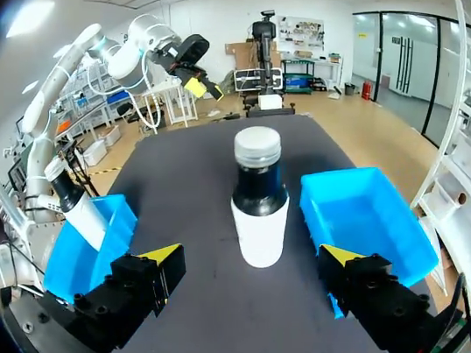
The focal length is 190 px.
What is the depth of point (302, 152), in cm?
49.1
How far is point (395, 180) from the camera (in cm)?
148.1
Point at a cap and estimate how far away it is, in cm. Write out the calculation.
Position in the image: (256, 144)
Edge pixels: (235, 147), (280, 147)
Span in the image = 280 − 235 = 45 px
Real span ≈ 3.8 cm
Distance from the camera = focal length × real span / span in the image = 190 × 3.8 / 45 = 16.0 cm
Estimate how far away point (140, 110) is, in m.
2.073
